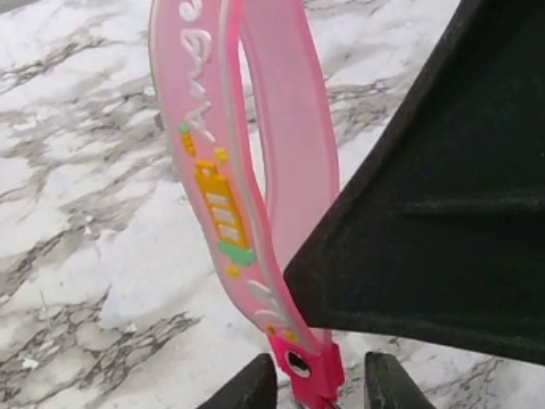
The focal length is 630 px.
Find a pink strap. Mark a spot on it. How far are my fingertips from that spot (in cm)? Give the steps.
Where the fingertips would meet: at (320, 367), depth ≈ 14.9 cm
Pink strap: at (215, 2), depth ≈ 9.5 cm
Forward = object depth - fingertip depth = 9.5 - 14.9 = -5.4 cm
Right of the fingertips ≈ -1.4 cm
Down from the fingertips ≈ -6.3 cm
Straight-line distance = √(forward² + right² + down²) = √((-5.4)² + (-1.4)² + (-6.3)²) = 8.4 cm
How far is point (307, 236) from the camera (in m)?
0.128
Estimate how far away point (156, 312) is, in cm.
34.3
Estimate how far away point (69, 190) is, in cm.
39.0
